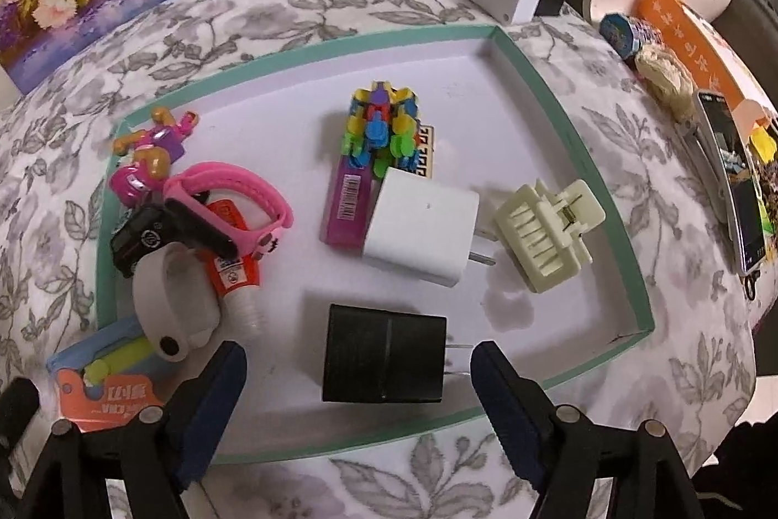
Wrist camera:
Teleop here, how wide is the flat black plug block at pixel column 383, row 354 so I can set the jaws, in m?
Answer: Just about 0.050 metres.
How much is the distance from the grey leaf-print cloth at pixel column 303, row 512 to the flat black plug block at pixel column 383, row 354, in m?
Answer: Looks like 0.101 metres.
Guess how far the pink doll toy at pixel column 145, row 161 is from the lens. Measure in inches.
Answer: 6.8 inches from the camera.
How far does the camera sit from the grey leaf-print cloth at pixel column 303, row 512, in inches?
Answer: It's 5.5 inches away.
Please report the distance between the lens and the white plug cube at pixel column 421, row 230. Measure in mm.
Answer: Somewhere near 134 millimetres.
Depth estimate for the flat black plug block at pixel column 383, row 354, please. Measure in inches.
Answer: The depth is 5.3 inches.
